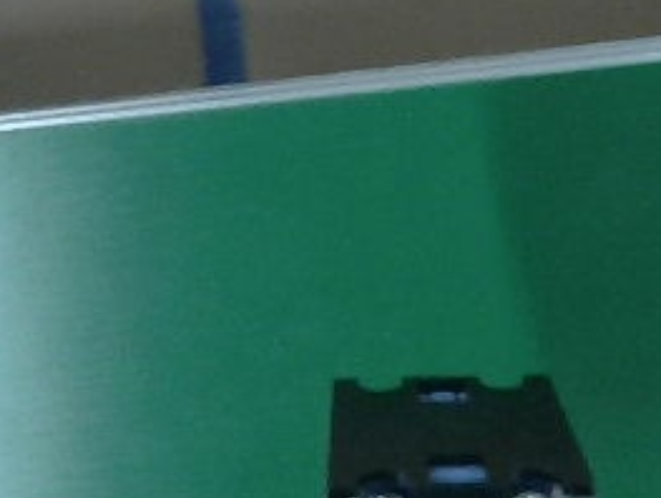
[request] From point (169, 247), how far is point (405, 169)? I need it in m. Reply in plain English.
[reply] Straight-line distance, point (169, 247) to point (405, 169): 0.05 metres.
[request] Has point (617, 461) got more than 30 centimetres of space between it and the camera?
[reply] No
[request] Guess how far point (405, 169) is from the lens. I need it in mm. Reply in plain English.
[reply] Measured from the camera, point (405, 169) is 212 millimetres away.
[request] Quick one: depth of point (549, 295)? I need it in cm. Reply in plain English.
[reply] The distance between the lens and point (549, 295) is 22 centimetres.
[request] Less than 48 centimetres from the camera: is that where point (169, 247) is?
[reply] Yes
